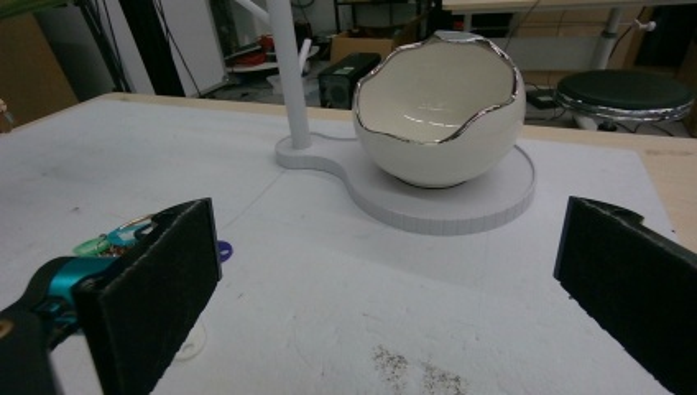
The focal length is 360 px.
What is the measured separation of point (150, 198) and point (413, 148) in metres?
0.26

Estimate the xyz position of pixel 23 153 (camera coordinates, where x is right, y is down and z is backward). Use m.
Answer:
(-0.421, -0.056, -0.460)

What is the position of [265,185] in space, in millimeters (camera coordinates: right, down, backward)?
(-81, -11, -349)

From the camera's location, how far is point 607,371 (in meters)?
0.18

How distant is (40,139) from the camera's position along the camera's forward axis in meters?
0.50

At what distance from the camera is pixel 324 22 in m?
2.93

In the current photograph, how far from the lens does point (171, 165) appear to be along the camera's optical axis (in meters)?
0.40

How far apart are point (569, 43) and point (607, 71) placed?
746mm

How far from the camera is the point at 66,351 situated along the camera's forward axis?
214 mm

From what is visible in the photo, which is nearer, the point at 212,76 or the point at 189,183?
the point at 189,183

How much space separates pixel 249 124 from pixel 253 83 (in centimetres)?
247.6

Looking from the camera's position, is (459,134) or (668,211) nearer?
(459,134)

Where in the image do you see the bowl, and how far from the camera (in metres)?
(439,112), 0.330 metres

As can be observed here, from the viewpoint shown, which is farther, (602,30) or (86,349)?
(602,30)

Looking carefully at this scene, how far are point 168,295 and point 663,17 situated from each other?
2.69m

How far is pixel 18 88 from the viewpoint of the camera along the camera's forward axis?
153.6cm

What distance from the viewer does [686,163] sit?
333 mm

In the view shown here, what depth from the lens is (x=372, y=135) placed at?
26.6 centimetres
